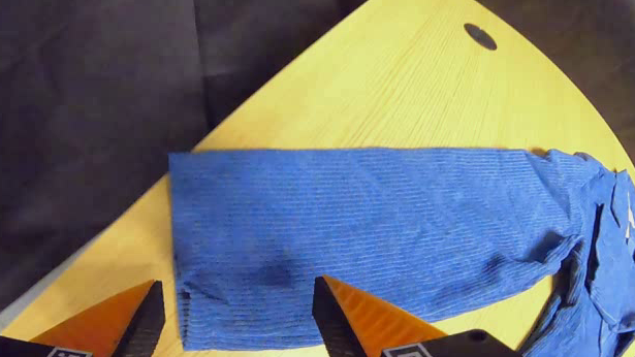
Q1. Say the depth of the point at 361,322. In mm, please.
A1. roughly 109 mm

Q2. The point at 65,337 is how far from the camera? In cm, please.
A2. roughly 7.3 cm

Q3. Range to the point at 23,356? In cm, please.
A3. roughly 5.1 cm

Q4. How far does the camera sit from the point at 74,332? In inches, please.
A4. roughly 3.1 in

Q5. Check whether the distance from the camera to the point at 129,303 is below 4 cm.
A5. no

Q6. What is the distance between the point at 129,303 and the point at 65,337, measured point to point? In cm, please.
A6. roughly 3.3 cm

